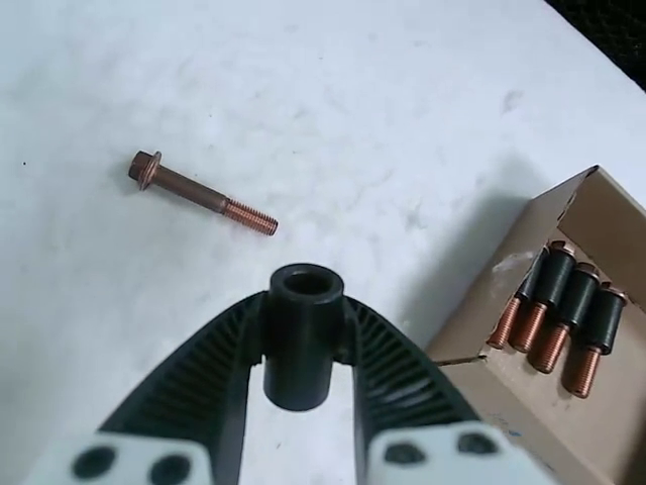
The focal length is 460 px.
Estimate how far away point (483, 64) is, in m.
0.329
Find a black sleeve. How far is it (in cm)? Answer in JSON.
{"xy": [302, 332], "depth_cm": 11.8}
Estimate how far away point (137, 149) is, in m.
0.231
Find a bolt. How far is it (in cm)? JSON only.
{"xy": [201, 192], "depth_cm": 21.9}
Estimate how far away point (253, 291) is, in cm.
22.4
